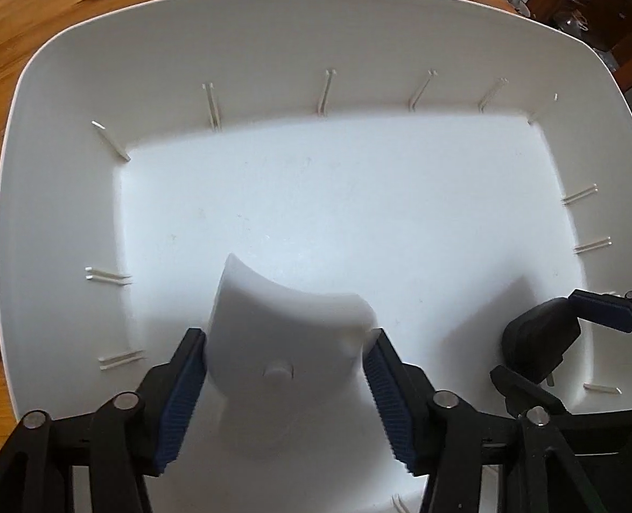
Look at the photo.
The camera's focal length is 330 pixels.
how far between point (241, 249) and point (543, 109)
Report lengths in cm. A rough figure will do. Format: JSON Answer: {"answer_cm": 23}
how far between point (394, 22) and point (497, 220)
Report lengths in cm. A rough figure will do. Format: JSON Answer: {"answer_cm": 13}
how far between point (193, 165) and point (441, 311)
Report lengths in cm. A rough figure will do. Format: JSON Answer: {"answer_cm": 15}
